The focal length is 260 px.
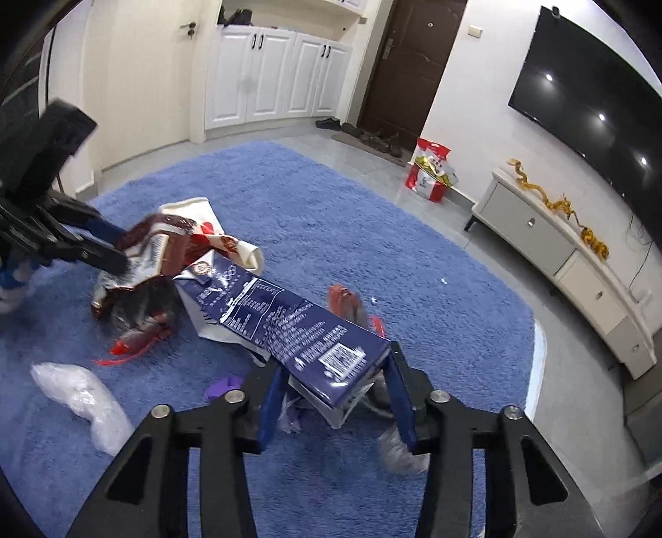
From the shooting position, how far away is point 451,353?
200 mm

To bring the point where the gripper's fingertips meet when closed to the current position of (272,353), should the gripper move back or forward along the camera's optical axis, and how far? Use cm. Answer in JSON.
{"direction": "back", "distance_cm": 2.4}

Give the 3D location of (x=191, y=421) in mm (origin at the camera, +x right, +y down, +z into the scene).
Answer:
(-47, 45, 64)

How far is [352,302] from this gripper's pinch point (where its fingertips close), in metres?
0.039

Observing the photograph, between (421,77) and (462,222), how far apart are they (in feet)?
5.109

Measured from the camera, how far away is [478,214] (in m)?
1.271

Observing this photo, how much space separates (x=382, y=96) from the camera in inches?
81.97

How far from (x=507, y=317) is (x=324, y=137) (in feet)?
7.353

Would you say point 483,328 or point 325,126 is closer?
point 483,328

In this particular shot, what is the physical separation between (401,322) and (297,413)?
0.383 ft

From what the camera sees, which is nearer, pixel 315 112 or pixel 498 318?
pixel 498 318

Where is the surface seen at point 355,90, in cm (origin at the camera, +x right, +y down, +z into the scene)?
(19.5, -195.2, 207.2)

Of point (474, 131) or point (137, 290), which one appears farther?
point (474, 131)

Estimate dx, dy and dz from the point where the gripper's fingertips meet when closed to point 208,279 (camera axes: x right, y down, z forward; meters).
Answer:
(-0.077, -0.038, 0.009)

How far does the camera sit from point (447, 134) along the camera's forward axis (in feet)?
4.574

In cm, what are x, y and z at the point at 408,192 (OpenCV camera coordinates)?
(47.2, -58.5, 154.9)

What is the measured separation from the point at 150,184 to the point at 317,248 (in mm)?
280

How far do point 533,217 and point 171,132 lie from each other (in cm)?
246.5

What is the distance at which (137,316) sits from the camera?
13.4 cm

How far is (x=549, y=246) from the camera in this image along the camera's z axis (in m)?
1.036

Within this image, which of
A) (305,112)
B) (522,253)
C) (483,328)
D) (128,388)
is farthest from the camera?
(305,112)

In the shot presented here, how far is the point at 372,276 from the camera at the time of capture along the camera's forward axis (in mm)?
243

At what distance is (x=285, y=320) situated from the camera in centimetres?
11.8

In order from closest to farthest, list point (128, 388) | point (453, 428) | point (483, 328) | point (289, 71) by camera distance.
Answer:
point (453, 428) → point (128, 388) → point (483, 328) → point (289, 71)

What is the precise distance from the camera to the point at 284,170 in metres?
0.356

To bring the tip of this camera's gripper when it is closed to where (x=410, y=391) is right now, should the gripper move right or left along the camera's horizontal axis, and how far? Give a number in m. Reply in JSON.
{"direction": "right", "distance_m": 0.025}

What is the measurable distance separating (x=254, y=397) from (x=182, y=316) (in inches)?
5.24
